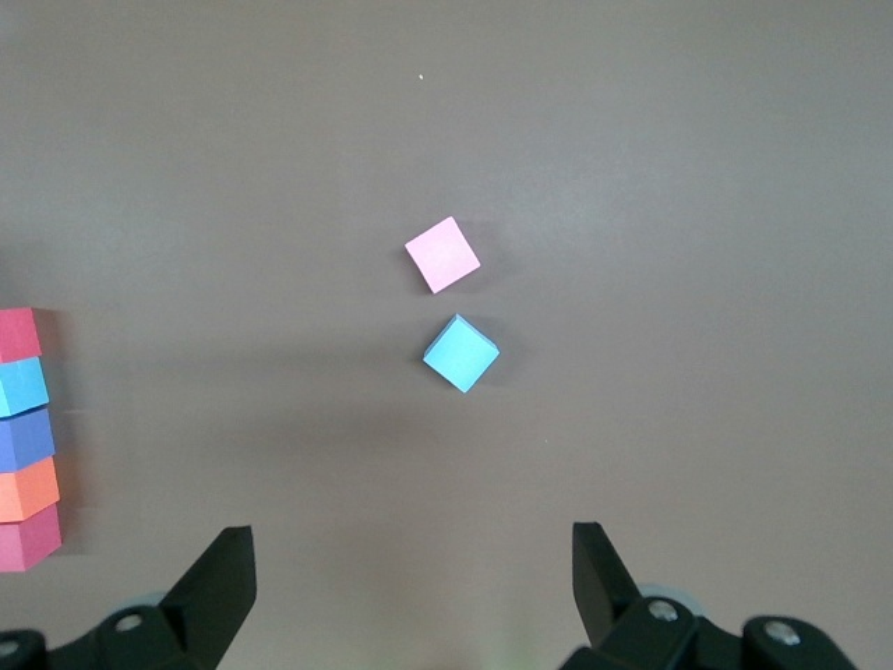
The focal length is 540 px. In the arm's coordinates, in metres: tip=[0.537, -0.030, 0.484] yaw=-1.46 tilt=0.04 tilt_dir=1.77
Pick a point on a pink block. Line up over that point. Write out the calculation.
Pink block: pixel (441, 251)
Where the gripper would land: (451, 344)
Offset right in the picture ≈ -0.010 m
Offset up in the picture ≈ 0.100 m
Picture right, in the arm's axes = (cos(yaw), sin(yaw)) = (cos(-1.46), sin(-1.46)) = (0.111, -0.994)
Picture up, in the arm's axes = (-sin(yaw), cos(yaw)) = (0.994, 0.111)
Move = offset right · picture right + offset up · picture up = -0.010 · (0.111, -0.994) + 0.100 · (0.994, 0.111) = (0.098, 0.021) m
New position = tip + move = (0.537, -0.030) + (0.098, 0.021) = (0.635, -0.009) m
Distance to move = √(0.098² + 0.021²) = 0.100 m
Lined up to begin with (within 0.02 m)? 0.100 ≥ 0.02, so no
